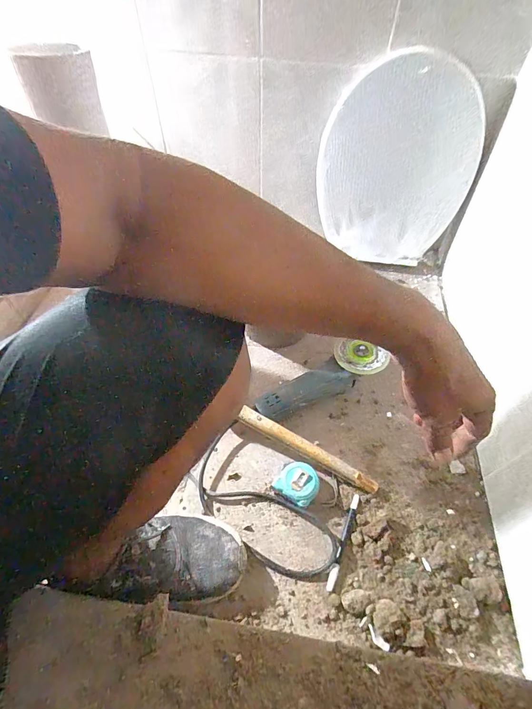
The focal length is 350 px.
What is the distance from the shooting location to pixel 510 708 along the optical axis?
14.45 inches

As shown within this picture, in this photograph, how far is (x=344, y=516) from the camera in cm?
56.7

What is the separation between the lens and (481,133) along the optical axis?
2.338 feet

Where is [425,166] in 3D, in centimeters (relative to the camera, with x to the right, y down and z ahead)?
(35.6, -42.1, 78.3)

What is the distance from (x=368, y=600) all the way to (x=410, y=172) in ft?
2.759

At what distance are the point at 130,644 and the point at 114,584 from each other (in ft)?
0.229

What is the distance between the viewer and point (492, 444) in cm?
58.2

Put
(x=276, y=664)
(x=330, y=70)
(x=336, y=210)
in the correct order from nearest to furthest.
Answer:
1. (x=276, y=664)
2. (x=330, y=70)
3. (x=336, y=210)

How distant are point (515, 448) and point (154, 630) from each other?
546 millimetres

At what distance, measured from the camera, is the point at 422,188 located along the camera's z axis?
80.8 cm

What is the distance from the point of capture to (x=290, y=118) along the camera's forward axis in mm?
836

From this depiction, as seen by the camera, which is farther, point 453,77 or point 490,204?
point 490,204

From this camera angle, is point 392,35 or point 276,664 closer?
point 276,664

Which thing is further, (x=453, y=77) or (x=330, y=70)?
(x=330, y=70)

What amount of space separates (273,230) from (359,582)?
51.7 centimetres

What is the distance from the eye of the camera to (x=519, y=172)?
74.5 cm

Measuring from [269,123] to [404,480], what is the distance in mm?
845

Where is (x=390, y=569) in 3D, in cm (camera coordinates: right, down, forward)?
(18.4, 31.7, 51.7)

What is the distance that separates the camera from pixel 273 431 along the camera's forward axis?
616 millimetres

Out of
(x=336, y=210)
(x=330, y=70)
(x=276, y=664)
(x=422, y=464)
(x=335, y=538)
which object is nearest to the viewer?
(x=276, y=664)

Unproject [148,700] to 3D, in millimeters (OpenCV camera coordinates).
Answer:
(-128, 379, 383)

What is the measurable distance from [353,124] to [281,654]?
93.2 centimetres

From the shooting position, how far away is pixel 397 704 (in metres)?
0.373
